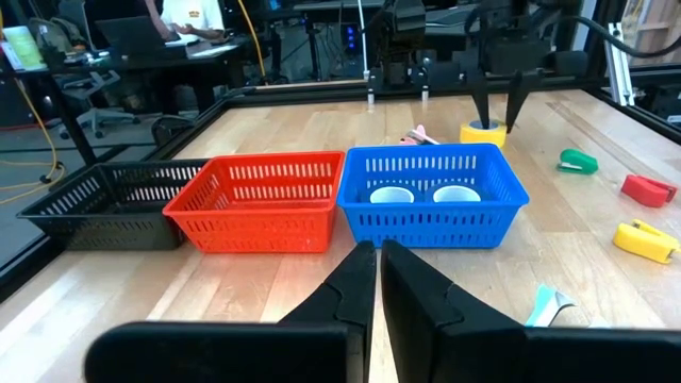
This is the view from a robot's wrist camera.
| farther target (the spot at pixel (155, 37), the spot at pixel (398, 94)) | spot at pixel (155, 37) |
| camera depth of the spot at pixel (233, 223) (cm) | 30.2 |
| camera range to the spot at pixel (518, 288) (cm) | 26.8 |
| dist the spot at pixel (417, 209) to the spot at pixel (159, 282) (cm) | 23.7 |
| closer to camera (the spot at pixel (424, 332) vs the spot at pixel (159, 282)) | spot at pixel (424, 332) |
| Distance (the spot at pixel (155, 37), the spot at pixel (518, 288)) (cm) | 226.1 |
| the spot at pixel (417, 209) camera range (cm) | 28.2 |
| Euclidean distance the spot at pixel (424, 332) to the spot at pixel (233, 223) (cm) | 26.3 |
